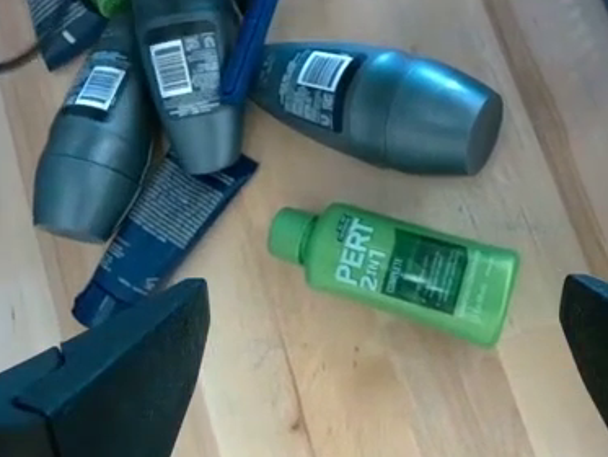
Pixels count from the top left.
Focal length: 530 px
If the photo is trimmed a little at a time from the top, which of the grey bottle near column 380, row 103 or the green bottle near column 432, row 276 gets cut off first?
1) the grey bottle 2) the green bottle
1
Sorting by position in the frame with the lowest in the image listed first, which of the green bottle near column 432, row 276 or the grey bottle near column 380, row 103 comes first?
1) the grey bottle 2) the green bottle
2
Swinging the camera to the left, is the green bottle near column 432, row 276 lost from view later or earlier than the middle of the current shot?
1) earlier 2) later
1
